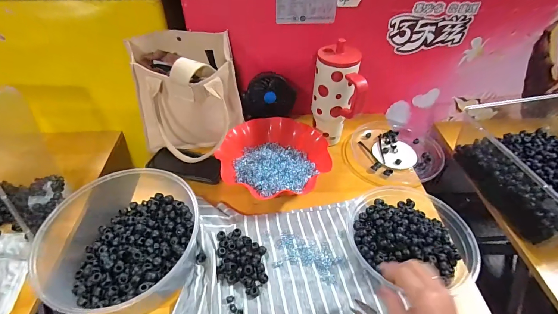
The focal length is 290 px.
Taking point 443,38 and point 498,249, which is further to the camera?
point 498,249

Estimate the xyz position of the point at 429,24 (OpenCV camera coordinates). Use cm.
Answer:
(33.0, -29.0, 65.5)

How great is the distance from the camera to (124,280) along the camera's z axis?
1.356 feet

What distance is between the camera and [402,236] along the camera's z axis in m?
0.49

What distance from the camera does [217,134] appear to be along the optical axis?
24.58 inches

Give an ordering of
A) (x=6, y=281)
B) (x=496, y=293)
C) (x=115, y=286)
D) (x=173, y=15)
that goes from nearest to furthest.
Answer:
1. (x=115, y=286)
2. (x=6, y=281)
3. (x=173, y=15)
4. (x=496, y=293)

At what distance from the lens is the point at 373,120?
2.707 feet

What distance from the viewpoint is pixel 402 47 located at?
2.262 feet

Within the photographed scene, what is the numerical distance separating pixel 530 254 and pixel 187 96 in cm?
69.8

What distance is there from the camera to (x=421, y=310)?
1.064 feet

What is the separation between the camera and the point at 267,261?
490 mm

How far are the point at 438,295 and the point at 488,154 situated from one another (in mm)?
464

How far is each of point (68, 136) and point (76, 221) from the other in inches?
10.66

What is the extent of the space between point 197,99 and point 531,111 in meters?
0.92

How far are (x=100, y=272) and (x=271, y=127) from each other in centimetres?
41.9

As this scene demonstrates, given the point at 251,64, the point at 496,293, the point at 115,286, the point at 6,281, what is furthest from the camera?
the point at 496,293

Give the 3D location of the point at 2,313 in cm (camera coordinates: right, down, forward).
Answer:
(-45.0, 25.6, 47.0)

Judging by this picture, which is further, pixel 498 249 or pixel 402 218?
pixel 498 249

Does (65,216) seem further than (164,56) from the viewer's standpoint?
No

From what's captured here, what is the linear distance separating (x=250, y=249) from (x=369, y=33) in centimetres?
52.3

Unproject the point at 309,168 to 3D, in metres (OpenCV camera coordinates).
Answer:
(0.062, 0.023, 0.601)

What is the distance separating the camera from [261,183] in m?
0.56

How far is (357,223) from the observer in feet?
1.72
